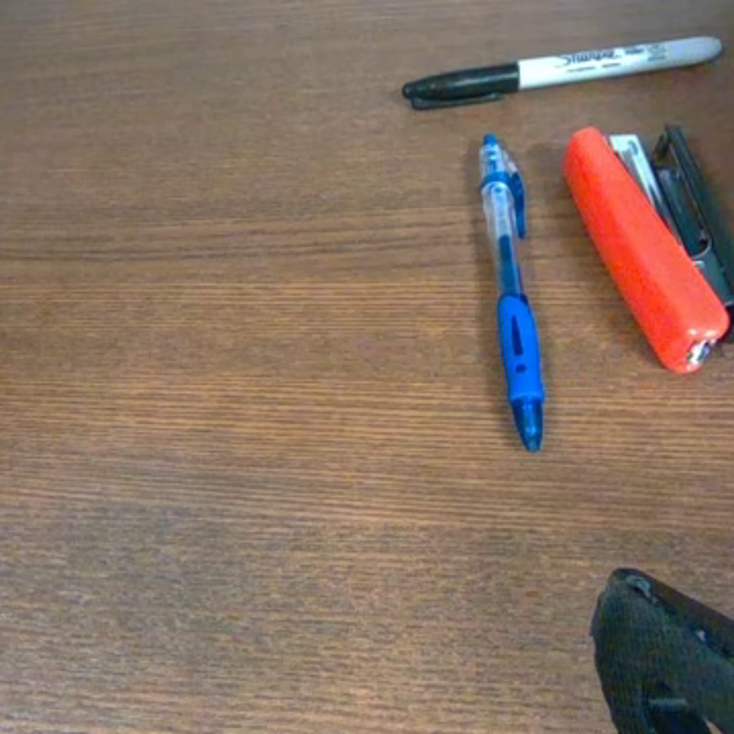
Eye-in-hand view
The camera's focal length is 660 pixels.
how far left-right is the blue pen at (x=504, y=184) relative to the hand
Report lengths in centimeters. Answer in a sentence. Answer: It comes to 8.8 cm right.
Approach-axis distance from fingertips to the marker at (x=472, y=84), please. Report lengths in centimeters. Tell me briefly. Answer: 25.1 cm along the approach axis.
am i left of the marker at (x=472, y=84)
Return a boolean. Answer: True
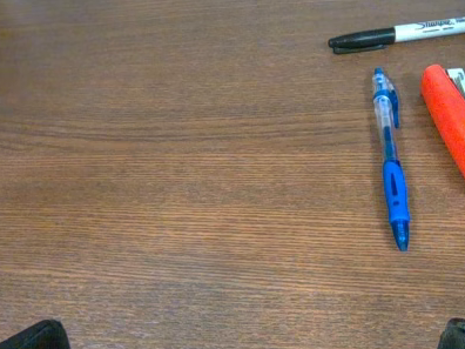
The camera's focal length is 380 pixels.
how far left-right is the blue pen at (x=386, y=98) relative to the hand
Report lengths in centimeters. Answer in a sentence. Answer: It comes to 8.8 cm right.
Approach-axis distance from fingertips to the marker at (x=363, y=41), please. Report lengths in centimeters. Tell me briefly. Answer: 25.2 cm along the approach axis.
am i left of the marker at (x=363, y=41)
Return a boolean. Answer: True
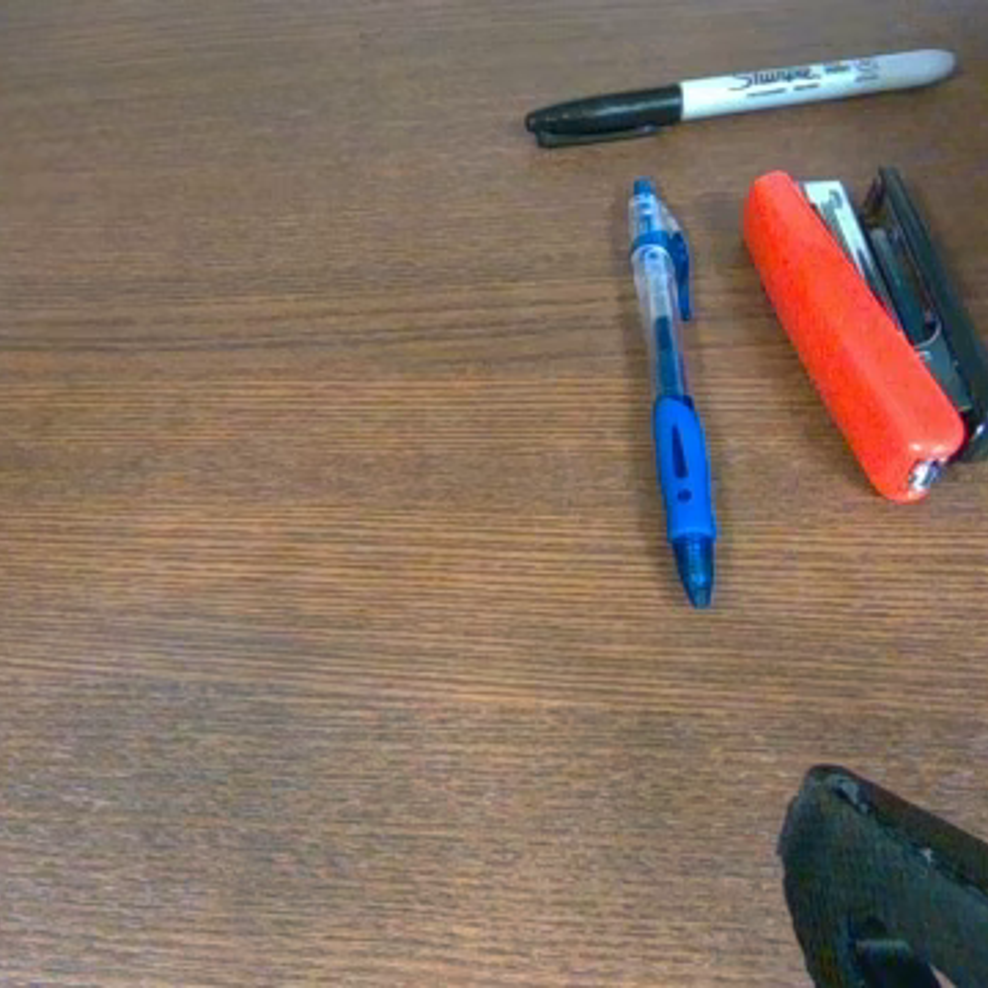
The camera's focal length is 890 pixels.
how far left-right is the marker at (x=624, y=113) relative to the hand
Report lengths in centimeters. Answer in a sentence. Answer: It comes to 8.7 cm right.
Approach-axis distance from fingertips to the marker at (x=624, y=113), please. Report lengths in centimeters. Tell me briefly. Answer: 25.1 cm along the approach axis.
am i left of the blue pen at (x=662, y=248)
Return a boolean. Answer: True
